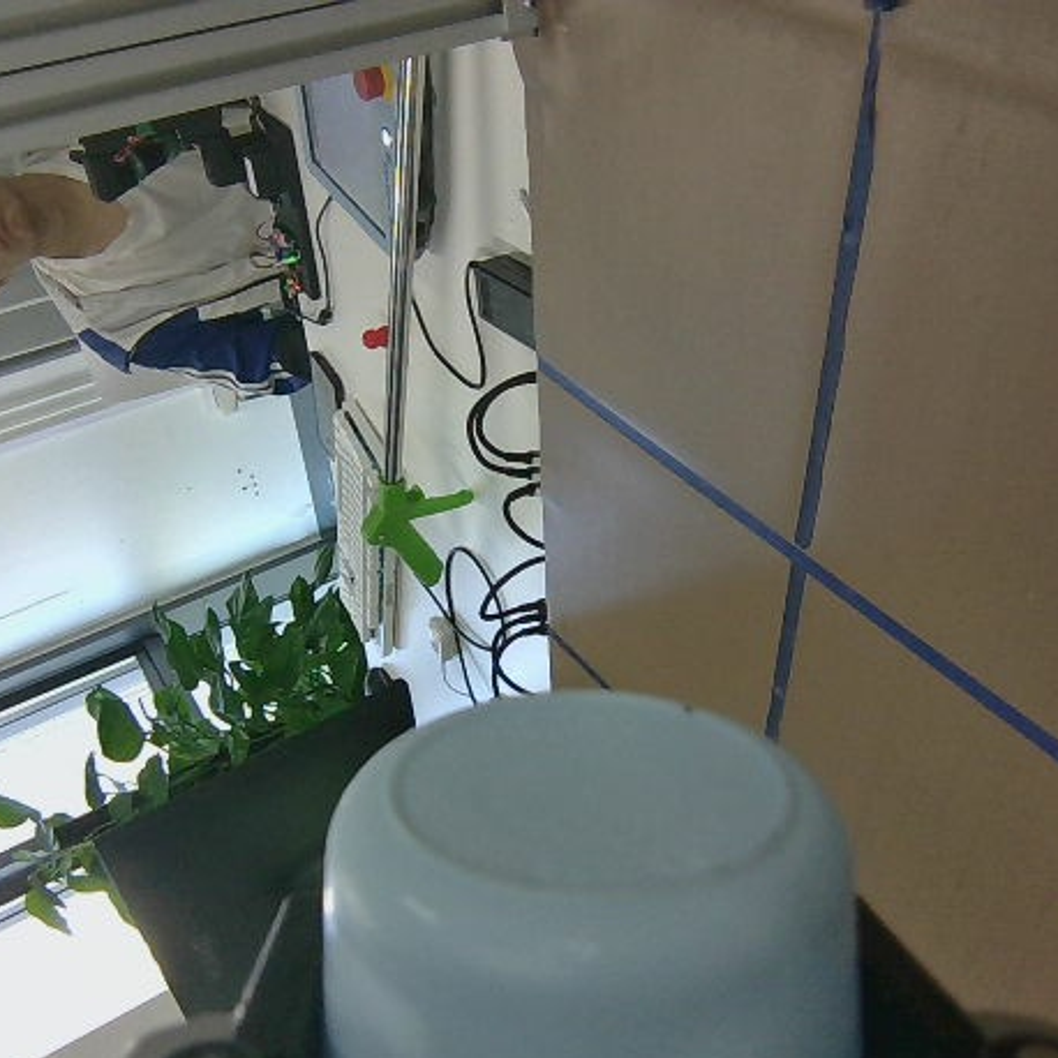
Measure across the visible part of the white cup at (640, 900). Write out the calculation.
Physical size: about 5.6 cm
Edge pixels: (326, 900), (853, 900)
Size in the image = 853 - 326 = 527 px
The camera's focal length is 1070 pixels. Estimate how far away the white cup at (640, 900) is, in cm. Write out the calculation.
Depth = focal length * physical size / size in the image = 1070 * 5.6 / 527 = 11.4 cm
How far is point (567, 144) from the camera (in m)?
0.57
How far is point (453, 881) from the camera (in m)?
0.11
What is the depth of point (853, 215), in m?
0.42
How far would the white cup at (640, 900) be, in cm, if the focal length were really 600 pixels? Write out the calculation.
Depth = focal length * physical size / size in the image = 600 * 5.6 / 527 = 6.4 cm
